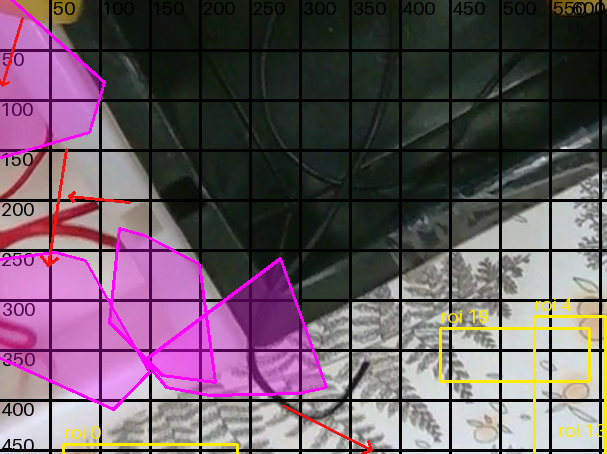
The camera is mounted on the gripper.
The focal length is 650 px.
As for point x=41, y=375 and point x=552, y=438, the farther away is point x=552, y=438.
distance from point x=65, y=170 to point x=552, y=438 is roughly 0.19m
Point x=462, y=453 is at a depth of 0.22m.
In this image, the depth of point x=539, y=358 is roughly 0.22m.
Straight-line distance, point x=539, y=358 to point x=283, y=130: 0.11m.
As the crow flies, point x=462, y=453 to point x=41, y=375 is 0.14m.
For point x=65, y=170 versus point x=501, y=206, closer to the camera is point x=501, y=206.
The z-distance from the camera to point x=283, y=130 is 0.20m.
